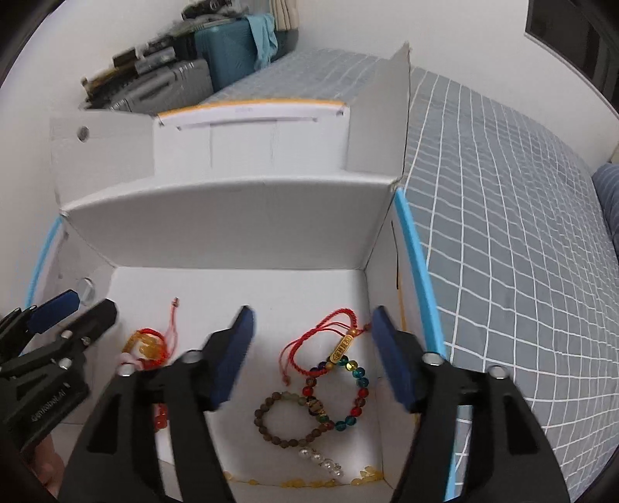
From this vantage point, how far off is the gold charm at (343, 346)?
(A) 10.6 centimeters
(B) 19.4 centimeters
B
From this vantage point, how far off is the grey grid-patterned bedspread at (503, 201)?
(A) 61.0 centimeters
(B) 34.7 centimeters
B
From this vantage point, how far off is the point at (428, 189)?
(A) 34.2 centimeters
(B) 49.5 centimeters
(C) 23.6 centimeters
A
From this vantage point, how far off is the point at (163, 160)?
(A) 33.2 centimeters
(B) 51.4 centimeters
A
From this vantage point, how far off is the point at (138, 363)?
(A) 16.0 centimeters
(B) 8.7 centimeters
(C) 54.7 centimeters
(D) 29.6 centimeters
A
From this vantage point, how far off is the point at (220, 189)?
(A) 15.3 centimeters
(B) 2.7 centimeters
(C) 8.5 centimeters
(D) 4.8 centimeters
A
